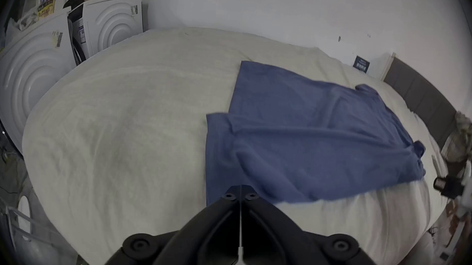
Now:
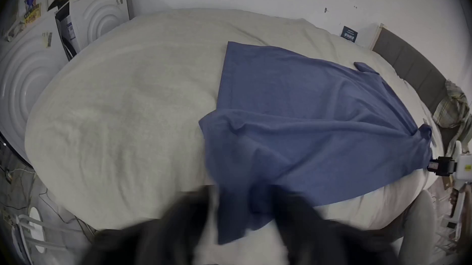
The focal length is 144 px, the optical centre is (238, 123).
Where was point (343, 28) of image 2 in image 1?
[356, 58]
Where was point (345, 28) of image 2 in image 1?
[358, 58]
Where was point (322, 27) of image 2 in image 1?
[334, 56]
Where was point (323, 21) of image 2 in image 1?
[336, 51]
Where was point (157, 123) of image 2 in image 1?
[147, 177]
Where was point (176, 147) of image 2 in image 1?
[165, 213]
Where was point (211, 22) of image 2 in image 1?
[222, 47]
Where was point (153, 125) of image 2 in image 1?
[143, 180]
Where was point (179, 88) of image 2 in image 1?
[175, 133]
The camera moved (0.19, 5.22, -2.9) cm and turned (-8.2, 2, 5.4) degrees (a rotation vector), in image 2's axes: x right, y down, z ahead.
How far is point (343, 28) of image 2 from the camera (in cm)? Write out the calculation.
Same point in image 1: (356, 58)
Lens distortion: too large to triangulate
Estimated depth ≈ 83.6 cm
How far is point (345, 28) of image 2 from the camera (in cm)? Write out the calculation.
Same point in image 1: (358, 58)
Lens distortion: too large to triangulate
Estimated depth ≈ 83.0 cm
